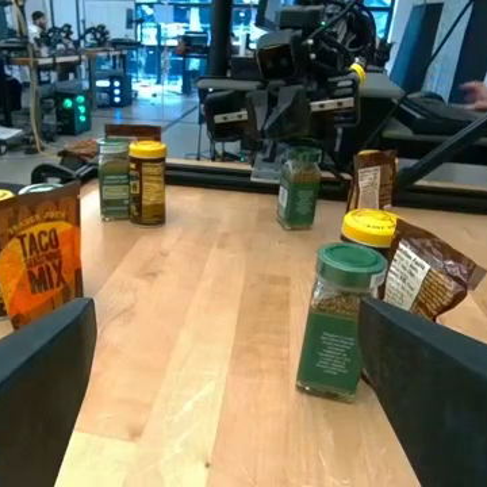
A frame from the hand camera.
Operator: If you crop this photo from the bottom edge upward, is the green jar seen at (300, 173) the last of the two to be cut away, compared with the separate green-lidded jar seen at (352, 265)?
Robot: yes
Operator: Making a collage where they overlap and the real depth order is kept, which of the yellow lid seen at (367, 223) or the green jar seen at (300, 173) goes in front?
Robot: the yellow lid
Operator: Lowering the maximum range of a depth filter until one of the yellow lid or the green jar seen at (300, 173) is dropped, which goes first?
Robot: the green jar
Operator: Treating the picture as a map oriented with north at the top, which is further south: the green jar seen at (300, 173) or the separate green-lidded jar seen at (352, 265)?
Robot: the separate green-lidded jar
